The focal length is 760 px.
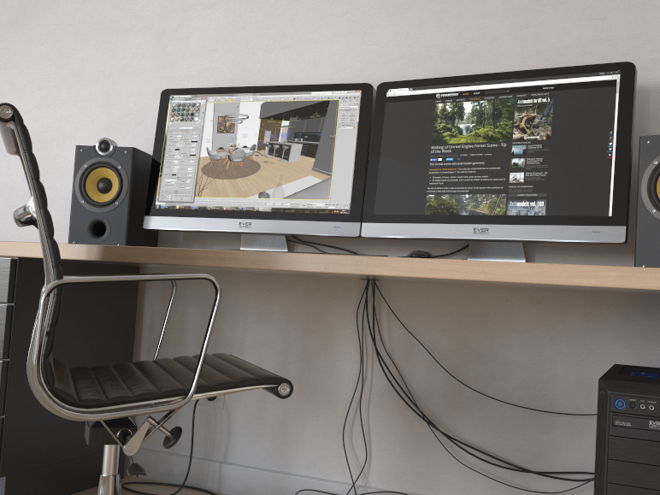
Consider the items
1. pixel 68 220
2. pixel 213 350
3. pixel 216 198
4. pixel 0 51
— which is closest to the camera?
pixel 216 198

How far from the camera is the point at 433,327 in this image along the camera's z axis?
2196 mm

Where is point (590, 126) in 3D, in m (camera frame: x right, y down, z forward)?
(0.66, -0.30, 1.90)

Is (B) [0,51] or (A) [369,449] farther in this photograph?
(B) [0,51]

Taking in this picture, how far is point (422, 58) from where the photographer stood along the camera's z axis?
7.45 ft

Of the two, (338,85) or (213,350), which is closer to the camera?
(338,85)

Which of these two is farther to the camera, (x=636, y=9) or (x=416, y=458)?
(x=416, y=458)

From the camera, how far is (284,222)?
224cm

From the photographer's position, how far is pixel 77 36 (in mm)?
2845

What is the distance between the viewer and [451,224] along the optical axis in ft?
6.66

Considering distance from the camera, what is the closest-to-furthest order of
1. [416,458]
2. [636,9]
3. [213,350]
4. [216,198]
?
[636,9]
[416,458]
[216,198]
[213,350]

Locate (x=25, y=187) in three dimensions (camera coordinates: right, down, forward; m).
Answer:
(-1.15, -0.23, 2.90)

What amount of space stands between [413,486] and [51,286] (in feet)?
4.06

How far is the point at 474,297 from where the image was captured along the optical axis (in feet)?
7.06

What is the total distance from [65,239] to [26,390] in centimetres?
79

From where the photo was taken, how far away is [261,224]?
2.26 meters

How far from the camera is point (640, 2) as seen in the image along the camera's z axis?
2.03m

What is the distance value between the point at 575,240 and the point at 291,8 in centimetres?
122

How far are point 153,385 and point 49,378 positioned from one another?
9.2 inches

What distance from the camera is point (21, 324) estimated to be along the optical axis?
2.13m

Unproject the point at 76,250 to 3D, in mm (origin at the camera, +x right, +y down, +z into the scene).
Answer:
(-662, 7, 1997)

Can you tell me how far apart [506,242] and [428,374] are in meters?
0.45

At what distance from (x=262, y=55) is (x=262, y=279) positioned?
735 mm
